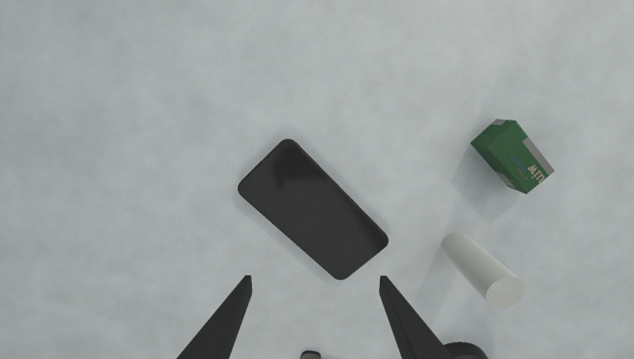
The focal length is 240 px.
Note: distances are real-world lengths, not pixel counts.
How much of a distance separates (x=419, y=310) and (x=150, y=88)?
0.362 m

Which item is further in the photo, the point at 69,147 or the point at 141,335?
the point at 141,335

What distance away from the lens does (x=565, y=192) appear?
25.1cm

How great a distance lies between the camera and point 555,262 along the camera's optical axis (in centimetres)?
27.7

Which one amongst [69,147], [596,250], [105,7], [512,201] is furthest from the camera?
[596,250]

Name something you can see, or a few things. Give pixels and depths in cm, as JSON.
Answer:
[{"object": "box", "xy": [512, 155], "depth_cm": 21.3}, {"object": "cylinder", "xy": [483, 271], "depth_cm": 20.6}, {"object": "phone", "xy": [312, 210], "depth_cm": 23.8}]

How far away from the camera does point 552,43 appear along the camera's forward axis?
0.210 metres

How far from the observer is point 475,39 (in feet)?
0.678

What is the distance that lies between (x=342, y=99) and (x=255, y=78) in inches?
3.05

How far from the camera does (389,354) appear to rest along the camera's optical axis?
0.309 meters

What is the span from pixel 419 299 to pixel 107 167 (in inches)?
14.00

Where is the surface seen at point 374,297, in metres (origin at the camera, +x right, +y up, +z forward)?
(0.067, -0.136, 0.282)

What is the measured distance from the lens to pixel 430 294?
283 mm

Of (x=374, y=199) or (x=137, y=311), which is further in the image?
(x=137, y=311)

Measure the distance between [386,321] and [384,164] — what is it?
19.5cm

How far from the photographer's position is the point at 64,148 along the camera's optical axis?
22.1 centimetres

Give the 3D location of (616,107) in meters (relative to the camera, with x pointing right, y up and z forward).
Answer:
(0.280, 0.067, 0.228)

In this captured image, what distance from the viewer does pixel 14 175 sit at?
0.743ft
